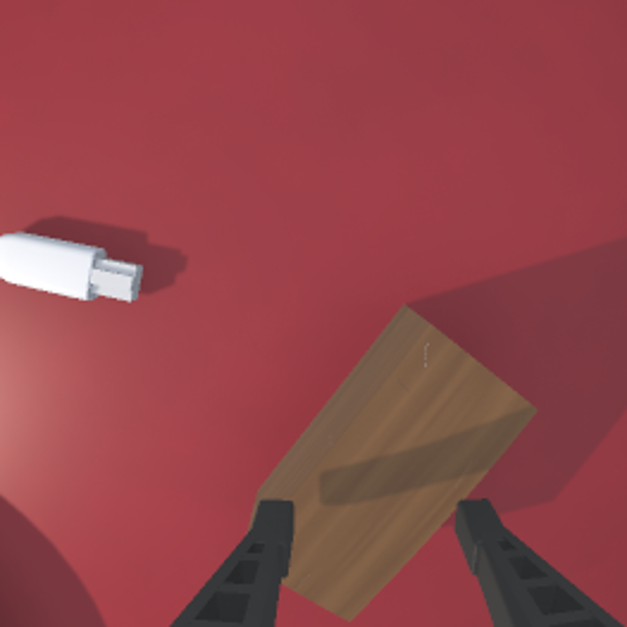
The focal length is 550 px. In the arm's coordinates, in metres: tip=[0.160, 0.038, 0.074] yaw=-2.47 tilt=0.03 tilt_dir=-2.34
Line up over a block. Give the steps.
Block: pixel (389, 461)
Where the gripper would land: (372, 501)
Offset right in the picture ≈ 0.004 m
Offset up in the picture ≈ 0.012 m
Picture right, in the arm's axes = (cos(yaw), sin(yaw)) = (cos(-2.47), sin(-2.47)) = (-0.783, -0.622)
Picture up, in the arm's axes = (-sin(yaw), cos(yaw)) = (0.622, -0.783)
Move = offset right × picture right + offset up × picture up = 0.004 × (-0.783, -0.622) + 0.012 × (0.622, -0.783) = (0.004, -0.012) m
Goal = tip + move = (0.160, 0.038) + (0.004, -0.012) = (0.164, 0.026) m
Length of the move = √(0.004² + (-0.012)²) = 0.013 m
Lined up before moving (within 0.02 m)? 0.013 < 0.02, so yes
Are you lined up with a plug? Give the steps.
Plug: pixel (65, 268)
Where the gripper would land: (372, 501)
Offset right in the picture ≈ -0.099 m
Offset up in the picture ≈ 0.061 m
Picture right, in the arm's axes = (cos(yaw), sin(yaw)) = (cos(-2.47), sin(-2.47)) = (-0.783, -0.622)
Picture up, in the arm's axes = (-sin(yaw), cos(yaw)) = (0.622, -0.783)
Move = offset right × picture right + offset up × picture up = -0.099 × (-0.783, -0.622) + 0.061 × (0.622, -0.783) = (0.115, 0.014) m
Goal = tip + move = (0.160, 0.038) + (0.115, 0.014) = (0.275, 0.052) m
Length of the move = √(0.115² + 0.014²) = 0.116 m
Lined up (within 0.02 m)? 0.116 ≥ 0.02, so no
